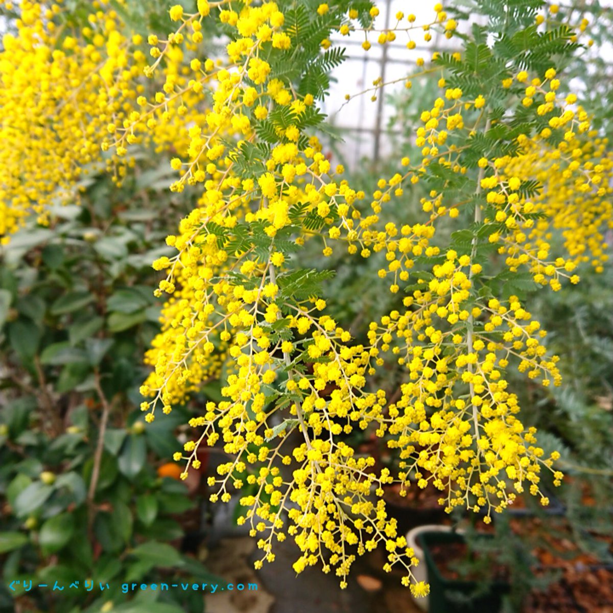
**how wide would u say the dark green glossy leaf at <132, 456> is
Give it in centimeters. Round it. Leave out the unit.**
4

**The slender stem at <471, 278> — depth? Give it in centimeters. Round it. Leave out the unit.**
54

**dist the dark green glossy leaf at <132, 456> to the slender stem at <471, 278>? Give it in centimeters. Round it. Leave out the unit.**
62

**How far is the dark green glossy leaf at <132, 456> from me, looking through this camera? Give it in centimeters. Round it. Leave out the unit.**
94

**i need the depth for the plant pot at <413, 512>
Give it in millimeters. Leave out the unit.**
1226

